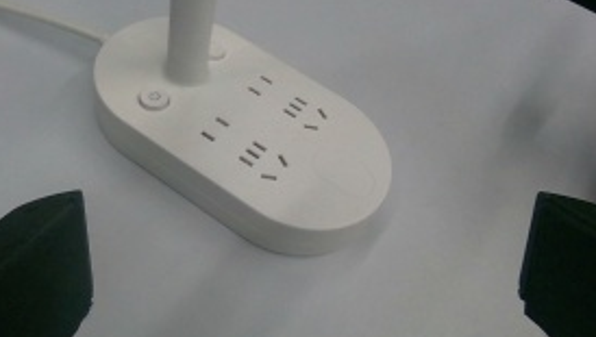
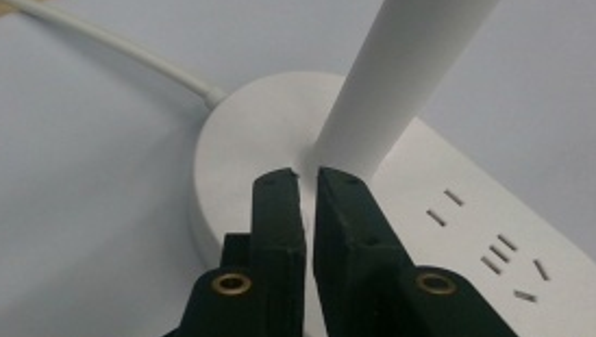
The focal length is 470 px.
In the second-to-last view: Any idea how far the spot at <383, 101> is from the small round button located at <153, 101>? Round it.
~0.16 m.
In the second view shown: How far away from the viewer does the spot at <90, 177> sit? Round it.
~0.18 m.
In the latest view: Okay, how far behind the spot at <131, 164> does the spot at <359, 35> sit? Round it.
~0.07 m.
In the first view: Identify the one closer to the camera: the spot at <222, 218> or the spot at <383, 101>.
The spot at <222, 218>.
